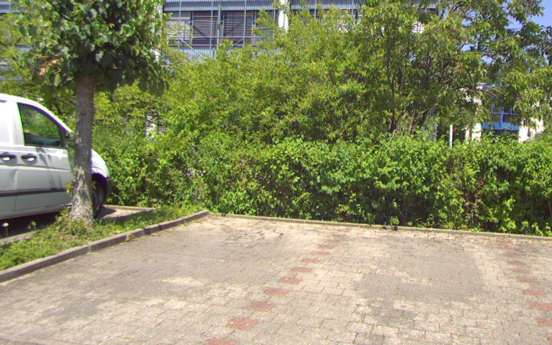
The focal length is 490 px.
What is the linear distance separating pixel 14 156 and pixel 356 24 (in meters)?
5.98

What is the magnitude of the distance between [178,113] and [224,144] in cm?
196

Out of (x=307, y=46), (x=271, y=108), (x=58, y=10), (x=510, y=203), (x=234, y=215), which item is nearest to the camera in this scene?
(x=58, y=10)

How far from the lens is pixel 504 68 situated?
30.1ft

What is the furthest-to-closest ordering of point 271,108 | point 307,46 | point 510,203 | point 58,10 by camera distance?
point 271,108
point 307,46
point 510,203
point 58,10

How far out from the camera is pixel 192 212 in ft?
27.6

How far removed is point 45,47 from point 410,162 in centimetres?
532

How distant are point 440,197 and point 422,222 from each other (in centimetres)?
61

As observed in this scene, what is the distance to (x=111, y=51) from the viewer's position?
20.4 ft

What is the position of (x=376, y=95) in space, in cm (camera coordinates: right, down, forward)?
(185, -136, 877)

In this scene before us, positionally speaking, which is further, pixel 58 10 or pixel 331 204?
pixel 331 204

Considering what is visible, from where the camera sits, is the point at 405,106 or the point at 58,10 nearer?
the point at 58,10

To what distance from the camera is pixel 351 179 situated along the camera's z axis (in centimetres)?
811

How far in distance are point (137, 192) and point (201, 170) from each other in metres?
1.33

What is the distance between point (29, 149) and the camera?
7078 mm

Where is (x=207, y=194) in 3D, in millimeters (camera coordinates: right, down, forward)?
(-1267, 390, 9353)

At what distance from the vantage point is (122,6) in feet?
20.6

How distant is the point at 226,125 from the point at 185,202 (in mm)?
2550

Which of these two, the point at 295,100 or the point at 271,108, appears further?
the point at 271,108

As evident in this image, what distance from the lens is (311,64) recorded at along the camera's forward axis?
8775 mm

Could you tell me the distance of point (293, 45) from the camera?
360 inches

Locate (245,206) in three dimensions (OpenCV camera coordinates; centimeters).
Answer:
(-54, 59, 902)

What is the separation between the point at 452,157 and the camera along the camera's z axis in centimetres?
782
